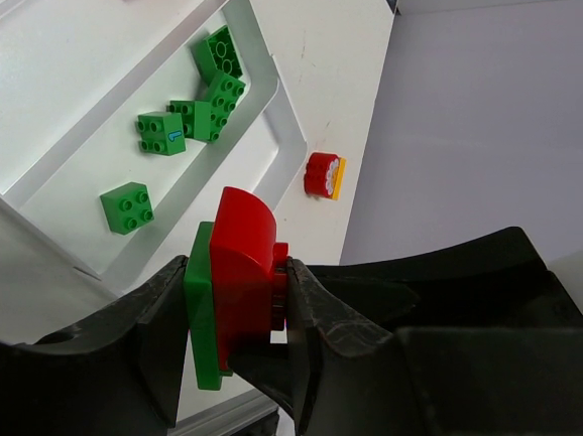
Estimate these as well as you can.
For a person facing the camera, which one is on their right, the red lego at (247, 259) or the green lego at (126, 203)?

The green lego

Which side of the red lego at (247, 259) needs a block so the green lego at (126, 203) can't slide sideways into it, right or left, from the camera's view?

Left

